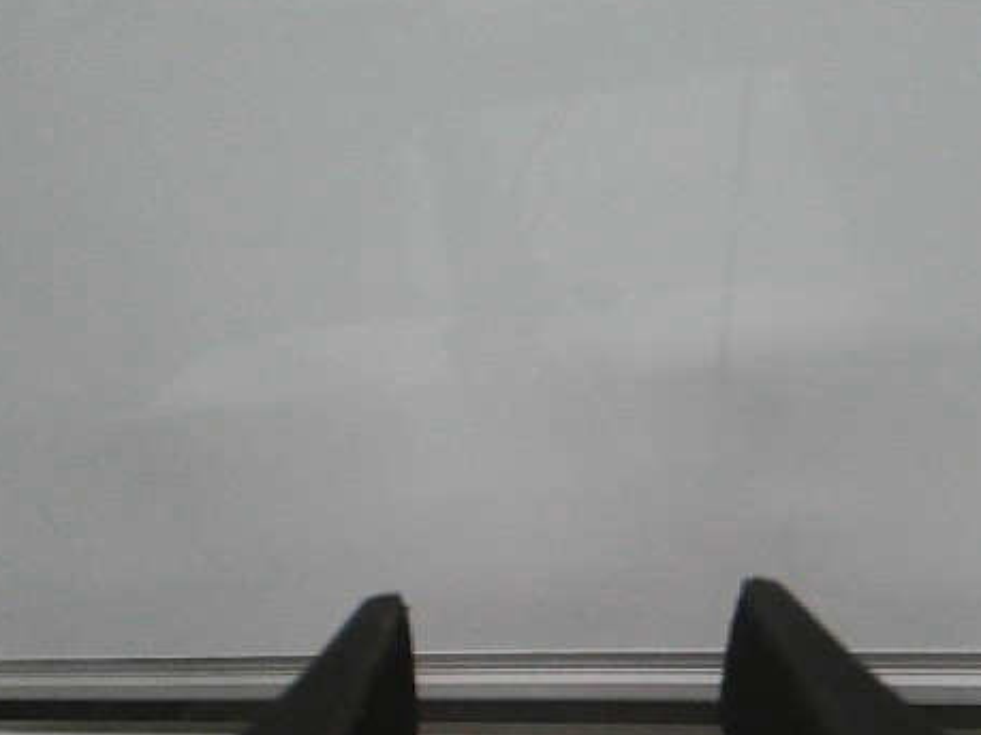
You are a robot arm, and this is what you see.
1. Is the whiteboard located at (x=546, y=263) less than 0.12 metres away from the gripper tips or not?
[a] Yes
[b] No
b
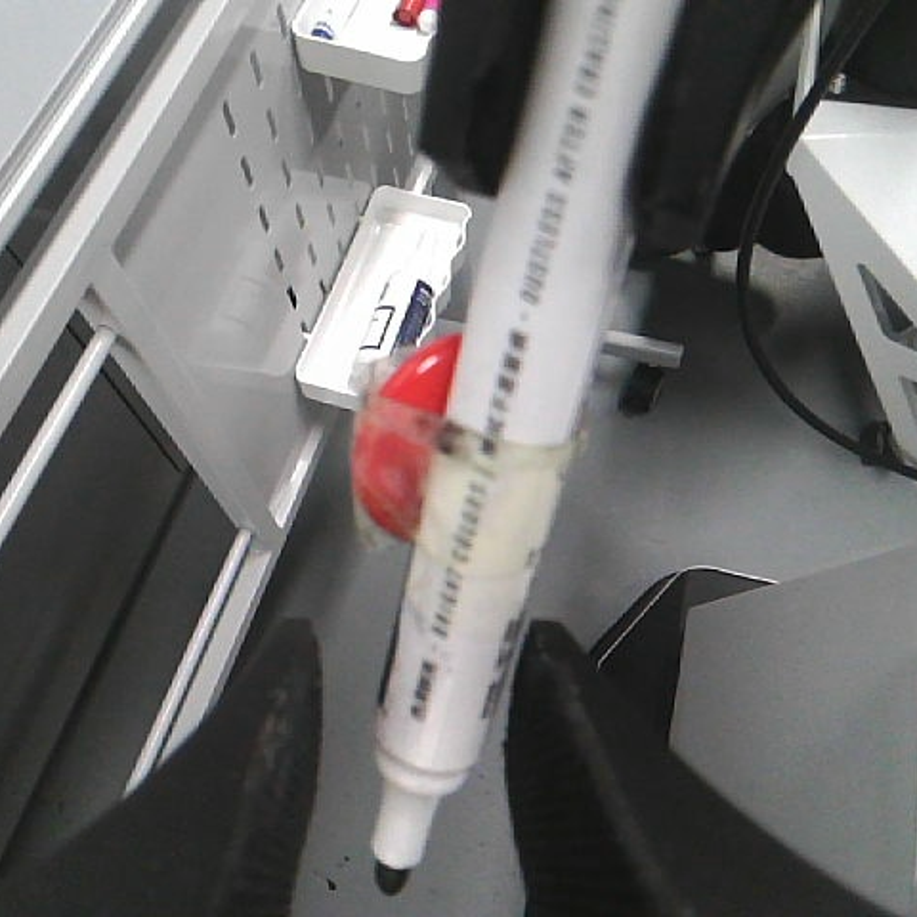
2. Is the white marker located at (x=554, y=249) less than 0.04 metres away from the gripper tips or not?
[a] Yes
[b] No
b
